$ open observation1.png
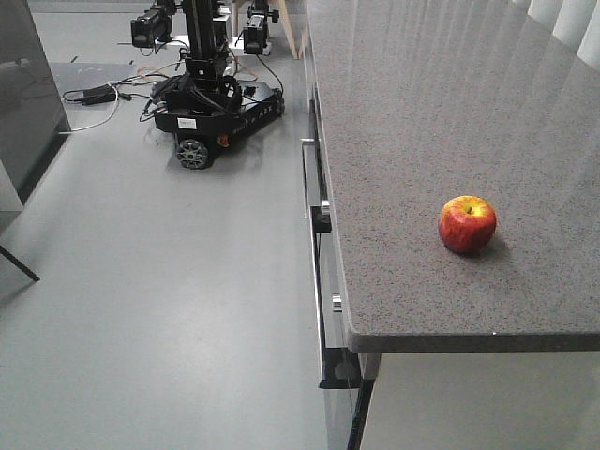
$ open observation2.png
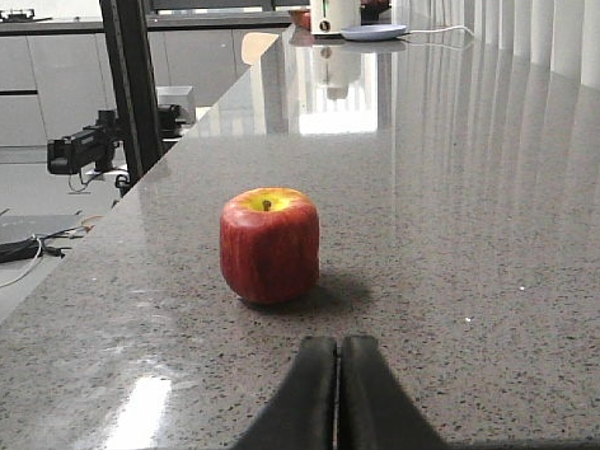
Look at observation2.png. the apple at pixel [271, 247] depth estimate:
15 in.
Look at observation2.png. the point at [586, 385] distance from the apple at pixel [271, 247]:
7 in.
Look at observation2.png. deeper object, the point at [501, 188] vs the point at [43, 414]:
The point at [501, 188].
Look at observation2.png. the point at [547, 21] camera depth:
47 in.
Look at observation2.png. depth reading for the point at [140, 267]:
19 in.
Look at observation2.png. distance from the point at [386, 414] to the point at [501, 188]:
21 in.
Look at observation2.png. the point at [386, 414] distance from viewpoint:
3 in.
